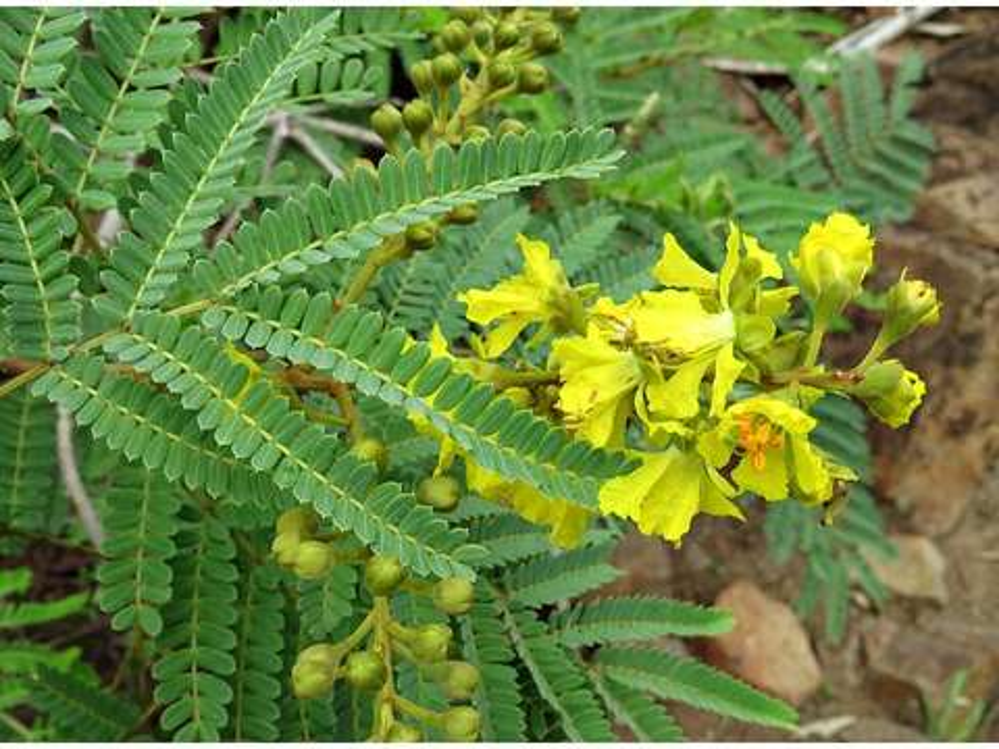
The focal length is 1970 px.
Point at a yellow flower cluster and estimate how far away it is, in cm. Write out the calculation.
Location: (698, 373)
Opposite edges: (444, 448), (935, 319)
Size in pixels = sqrt((935 - 444)^2 + (448 - 319)^2) = 508 px
Real size: about 11.3 cm
Depth = focal length * real size / size in pixels = 1970 * 11.3 / 508 = 43.8 cm
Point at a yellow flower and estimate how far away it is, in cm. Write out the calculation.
Location: (669, 494)
Opposite edges: (600, 498), (733, 489)
Size in pixels = sqrt((733 - 600)^2 + (498 - 489)^2) = 133 px
Real size: about 3.0 cm
Depth = focal length * real size / size in pixels = 1970 * 3.0 / 133 = 44.4 cm
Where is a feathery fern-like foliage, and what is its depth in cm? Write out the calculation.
Location: (415, 388)
Opposite edges: (219, 304), (610, 475)
Size in pixels = sqrt((610 - 219)^2 + (475 - 304)^2) = 427 px
Real size: about 9.5 cm
Depth = focal length * real size / size in pixels = 1970 * 9.5 / 427 = 43.8 cm
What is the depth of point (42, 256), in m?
0.45
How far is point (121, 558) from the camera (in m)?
0.53
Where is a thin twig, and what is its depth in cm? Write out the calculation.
Location: (73, 479)
Opposite edges: (59, 406), (98, 548)
Size in pixels = sqrt((98 - 59)^2 + (548 - 406)^2) = 147 px
Real size: about 4.8 cm
Depth = focal length * real size / size in pixels = 1970 * 4.8 / 147 = 64.3 cm
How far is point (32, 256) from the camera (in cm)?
45.2
